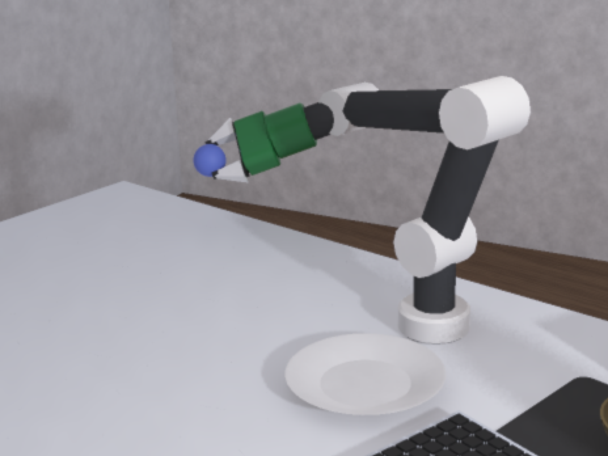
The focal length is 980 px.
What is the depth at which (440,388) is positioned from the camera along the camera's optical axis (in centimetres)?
110.8

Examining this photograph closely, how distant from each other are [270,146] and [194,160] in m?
0.130

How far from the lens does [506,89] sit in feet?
3.617

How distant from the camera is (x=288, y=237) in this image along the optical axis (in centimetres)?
159.2

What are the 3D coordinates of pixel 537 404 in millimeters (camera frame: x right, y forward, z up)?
(264, 1104, -199)

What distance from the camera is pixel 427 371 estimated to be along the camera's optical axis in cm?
115.7

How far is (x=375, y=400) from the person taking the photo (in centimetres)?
111.7

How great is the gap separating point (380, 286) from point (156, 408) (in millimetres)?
416

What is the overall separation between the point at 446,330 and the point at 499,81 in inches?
12.75

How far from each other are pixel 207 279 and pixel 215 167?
201mm

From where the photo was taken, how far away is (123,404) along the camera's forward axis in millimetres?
1134

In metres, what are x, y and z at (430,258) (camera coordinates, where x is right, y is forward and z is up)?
(0.155, 1.198, -0.038)

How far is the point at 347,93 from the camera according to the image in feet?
4.929

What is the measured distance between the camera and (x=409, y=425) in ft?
3.529

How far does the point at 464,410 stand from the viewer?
1099mm

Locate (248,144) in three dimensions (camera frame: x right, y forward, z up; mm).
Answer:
(-87, 1533, 130)
